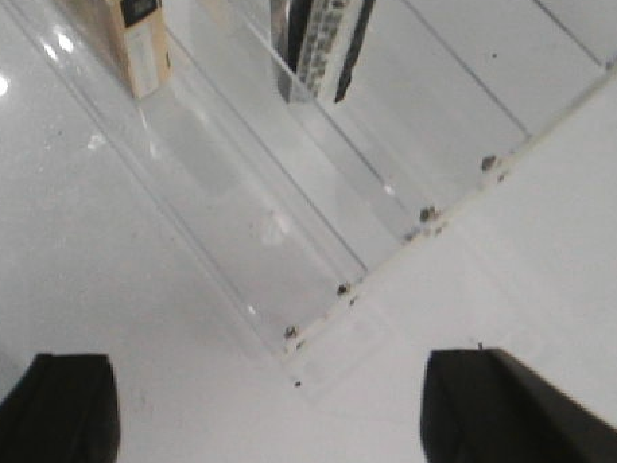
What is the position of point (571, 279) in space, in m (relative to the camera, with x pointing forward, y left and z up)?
(0.338, -0.128, -0.023)

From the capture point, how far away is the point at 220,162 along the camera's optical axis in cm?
33.0

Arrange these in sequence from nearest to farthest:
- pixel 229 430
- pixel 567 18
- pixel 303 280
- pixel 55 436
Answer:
pixel 55 436 < pixel 229 430 < pixel 303 280 < pixel 567 18

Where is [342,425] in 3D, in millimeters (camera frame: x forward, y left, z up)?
(306, -15, -88)

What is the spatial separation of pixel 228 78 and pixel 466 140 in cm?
12.7

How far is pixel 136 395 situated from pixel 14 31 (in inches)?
7.71

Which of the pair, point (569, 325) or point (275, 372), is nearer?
point (275, 372)

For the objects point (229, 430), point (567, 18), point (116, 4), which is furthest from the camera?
point (567, 18)

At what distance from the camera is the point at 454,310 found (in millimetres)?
327

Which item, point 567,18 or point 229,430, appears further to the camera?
point 567,18

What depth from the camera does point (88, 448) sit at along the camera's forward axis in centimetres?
9.2

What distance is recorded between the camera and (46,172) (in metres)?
0.317

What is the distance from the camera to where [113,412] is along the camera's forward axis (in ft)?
0.354

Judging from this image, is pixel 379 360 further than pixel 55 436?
Yes

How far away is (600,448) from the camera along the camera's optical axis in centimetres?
8.3

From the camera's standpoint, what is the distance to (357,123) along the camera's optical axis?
34.5 centimetres

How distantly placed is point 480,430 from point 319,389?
0.721 feet

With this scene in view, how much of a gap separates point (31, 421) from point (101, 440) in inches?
0.51

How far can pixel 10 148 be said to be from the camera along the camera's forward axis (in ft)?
1.041

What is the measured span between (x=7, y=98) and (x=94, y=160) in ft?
0.182

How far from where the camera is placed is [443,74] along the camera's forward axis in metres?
0.359

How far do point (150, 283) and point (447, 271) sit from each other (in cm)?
14.4

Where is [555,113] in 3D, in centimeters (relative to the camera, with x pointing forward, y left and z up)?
(36.1, -12.9, 6.2)
